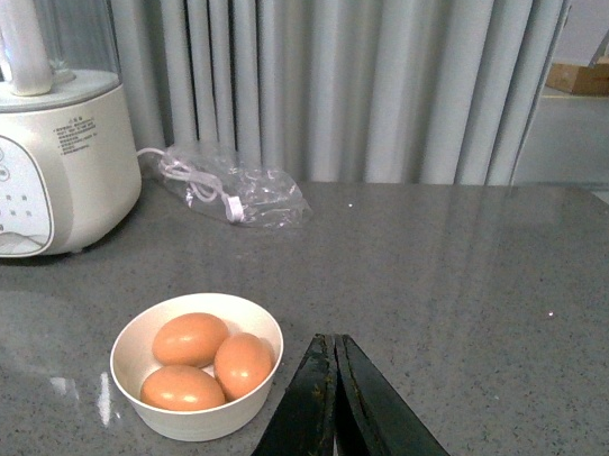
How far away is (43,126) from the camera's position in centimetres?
40.5

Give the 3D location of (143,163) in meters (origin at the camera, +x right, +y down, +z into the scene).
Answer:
(-0.253, -0.101, 0.696)

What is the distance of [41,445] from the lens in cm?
28.2

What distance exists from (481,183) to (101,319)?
0.594 m

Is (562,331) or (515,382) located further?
(562,331)

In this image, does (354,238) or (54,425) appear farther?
(354,238)

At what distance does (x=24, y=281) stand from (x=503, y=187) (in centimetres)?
66.7

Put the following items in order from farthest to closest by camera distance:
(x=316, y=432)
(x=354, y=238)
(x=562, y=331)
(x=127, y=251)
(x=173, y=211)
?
1. (x=173, y=211)
2. (x=354, y=238)
3. (x=127, y=251)
4. (x=562, y=331)
5. (x=316, y=432)

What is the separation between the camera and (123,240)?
52.8cm

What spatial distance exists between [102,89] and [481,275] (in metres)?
0.453

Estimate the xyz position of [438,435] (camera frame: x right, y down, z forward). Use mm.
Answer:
(91, 142, 302)

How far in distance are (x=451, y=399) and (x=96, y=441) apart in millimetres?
253

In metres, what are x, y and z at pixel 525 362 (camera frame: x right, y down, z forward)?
(0.181, 0.111, 0.369)

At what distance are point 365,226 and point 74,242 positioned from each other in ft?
1.133

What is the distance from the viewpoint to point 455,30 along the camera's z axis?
0.625 meters

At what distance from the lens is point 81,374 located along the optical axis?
33.8 cm

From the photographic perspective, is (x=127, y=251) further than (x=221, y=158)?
No

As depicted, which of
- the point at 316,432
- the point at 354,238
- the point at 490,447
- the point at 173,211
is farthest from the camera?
the point at 173,211

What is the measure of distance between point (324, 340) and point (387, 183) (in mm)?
638

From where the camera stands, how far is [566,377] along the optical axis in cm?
35.4

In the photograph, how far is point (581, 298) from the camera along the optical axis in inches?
17.90

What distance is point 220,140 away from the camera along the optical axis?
68.8 centimetres

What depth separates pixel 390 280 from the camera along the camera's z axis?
47.2 centimetres
